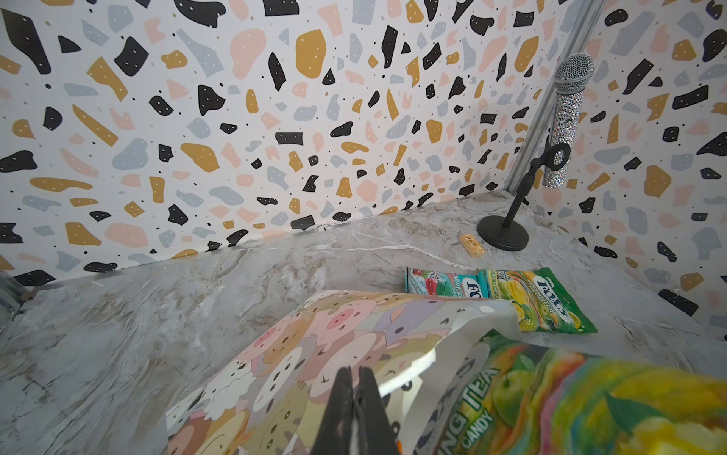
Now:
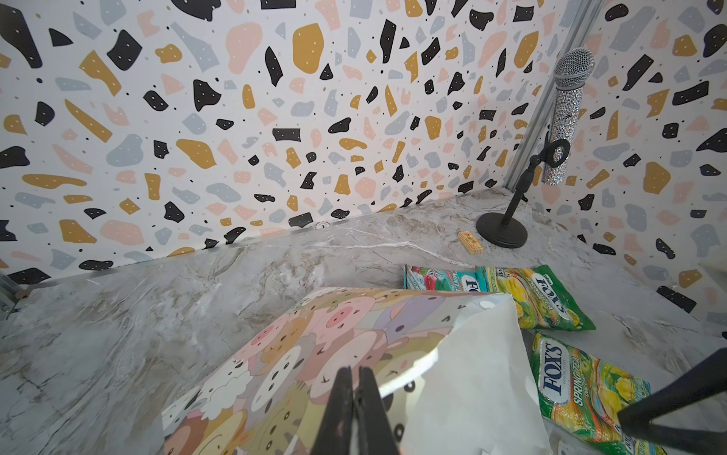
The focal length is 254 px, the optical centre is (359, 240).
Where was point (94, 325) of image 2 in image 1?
[98, 327]
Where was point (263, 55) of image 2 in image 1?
[266, 61]
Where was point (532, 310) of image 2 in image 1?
[533, 313]
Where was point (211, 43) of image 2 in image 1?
[216, 49]
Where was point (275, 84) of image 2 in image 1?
[278, 89]
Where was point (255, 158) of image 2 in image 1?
[257, 162]
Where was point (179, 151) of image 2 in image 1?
[183, 155]
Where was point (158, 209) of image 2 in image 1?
[162, 212]
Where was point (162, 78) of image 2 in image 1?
[168, 83]
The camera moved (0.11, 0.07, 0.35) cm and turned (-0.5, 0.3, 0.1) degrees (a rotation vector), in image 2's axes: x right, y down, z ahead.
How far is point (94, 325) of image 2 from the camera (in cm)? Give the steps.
Same point in image 1: (98, 327)
Lens distortion: small
Without the rotation = (98, 327) rotated by (0.5, -0.3, -0.1) degrees = (96, 325)
Parallax in x = 96 − 94 = 2 px, too small to triangulate
Estimated depth ≈ 40.5 cm
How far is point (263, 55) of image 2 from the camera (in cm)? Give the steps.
Same point in image 1: (266, 61)
Lens distortion: small, but non-square pixels can throw off triangulation
Estimated depth ≈ 40.6 cm
